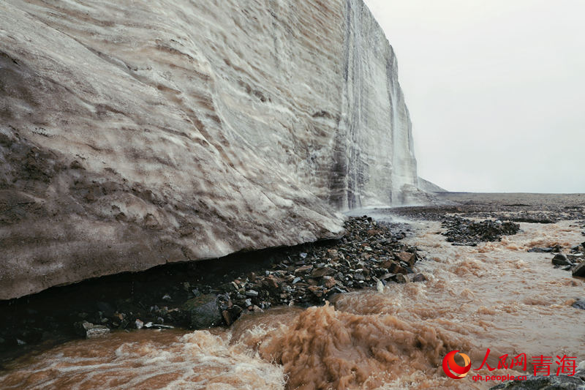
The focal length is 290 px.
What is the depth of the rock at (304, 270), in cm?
543.8
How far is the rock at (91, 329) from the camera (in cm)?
318.0
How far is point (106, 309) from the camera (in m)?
3.438
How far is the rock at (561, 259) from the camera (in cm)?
593.8
